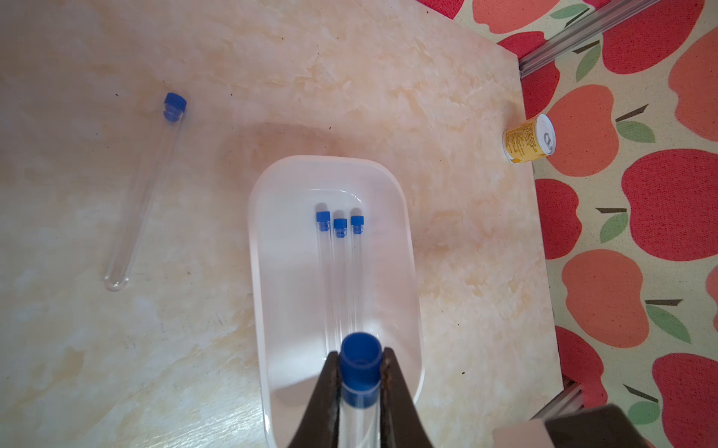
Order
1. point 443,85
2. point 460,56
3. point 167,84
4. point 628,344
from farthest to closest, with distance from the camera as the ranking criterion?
point 628,344, point 460,56, point 443,85, point 167,84

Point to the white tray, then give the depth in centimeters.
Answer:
(256,271), 19.0 centimeters

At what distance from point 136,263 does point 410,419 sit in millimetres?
241

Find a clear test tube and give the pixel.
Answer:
[359, 411]

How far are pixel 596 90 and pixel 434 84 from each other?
1.323ft

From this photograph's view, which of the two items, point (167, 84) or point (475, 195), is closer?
point (167, 84)

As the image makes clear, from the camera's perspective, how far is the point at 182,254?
0.223 meters

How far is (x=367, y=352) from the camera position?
0.084 m

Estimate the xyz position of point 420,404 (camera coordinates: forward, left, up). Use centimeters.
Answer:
(33.8, -8.9, -23.4)

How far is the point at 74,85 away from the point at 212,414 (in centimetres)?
28.1

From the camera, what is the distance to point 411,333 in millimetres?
270

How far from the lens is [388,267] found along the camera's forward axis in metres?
0.298

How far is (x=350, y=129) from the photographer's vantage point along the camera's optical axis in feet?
1.079

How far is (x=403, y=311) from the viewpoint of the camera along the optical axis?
0.280 metres

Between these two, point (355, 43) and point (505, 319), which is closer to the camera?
point (355, 43)

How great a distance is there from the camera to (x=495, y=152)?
0.500 m

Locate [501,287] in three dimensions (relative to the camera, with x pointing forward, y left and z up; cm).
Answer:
(46.2, -27.1, -11.7)

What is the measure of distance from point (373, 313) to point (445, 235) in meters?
0.171

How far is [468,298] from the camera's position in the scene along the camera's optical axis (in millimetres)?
410
